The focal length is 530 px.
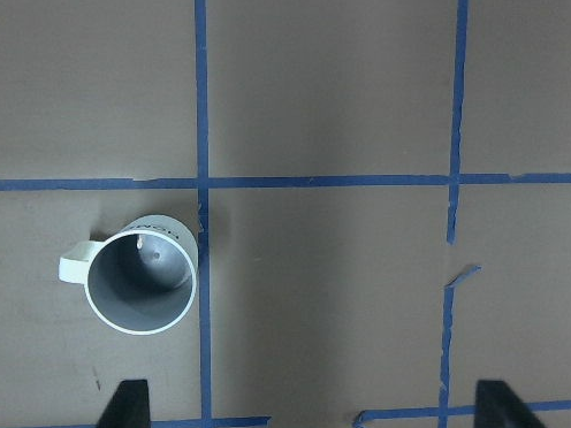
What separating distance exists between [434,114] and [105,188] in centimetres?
31.3

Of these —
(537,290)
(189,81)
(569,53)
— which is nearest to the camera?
(189,81)

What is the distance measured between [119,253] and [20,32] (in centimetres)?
21.2

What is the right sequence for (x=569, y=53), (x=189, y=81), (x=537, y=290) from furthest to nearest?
1. (x=537, y=290)
2. (x=569, y=53)
3. (x=189, y=81)

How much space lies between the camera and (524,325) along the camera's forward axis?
0.548 meters

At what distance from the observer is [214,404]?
525 mm

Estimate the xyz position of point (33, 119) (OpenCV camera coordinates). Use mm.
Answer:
(-223, -84, 464)

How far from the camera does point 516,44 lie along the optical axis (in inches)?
19.79

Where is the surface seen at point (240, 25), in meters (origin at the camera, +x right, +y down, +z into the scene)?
(-0.041, -0.168, 0.472)

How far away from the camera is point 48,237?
0.482 m

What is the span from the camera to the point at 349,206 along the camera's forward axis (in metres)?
0.509

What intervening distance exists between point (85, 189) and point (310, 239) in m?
0.212

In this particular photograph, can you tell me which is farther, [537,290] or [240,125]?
[537,290]

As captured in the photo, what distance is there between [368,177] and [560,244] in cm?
20.6

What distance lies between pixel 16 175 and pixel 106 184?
3.11 inches

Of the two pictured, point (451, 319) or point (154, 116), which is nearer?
point (154, 116)

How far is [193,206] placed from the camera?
493 mm

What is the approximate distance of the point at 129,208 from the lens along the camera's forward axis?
0.487m

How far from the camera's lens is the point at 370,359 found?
535 mm

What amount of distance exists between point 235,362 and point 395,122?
0.907ft

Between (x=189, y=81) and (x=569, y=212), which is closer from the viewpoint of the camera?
(x=189, y=81)

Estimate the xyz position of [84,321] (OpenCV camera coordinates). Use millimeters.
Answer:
(-189, 101, 499)

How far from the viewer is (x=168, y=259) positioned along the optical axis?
19.58 inches
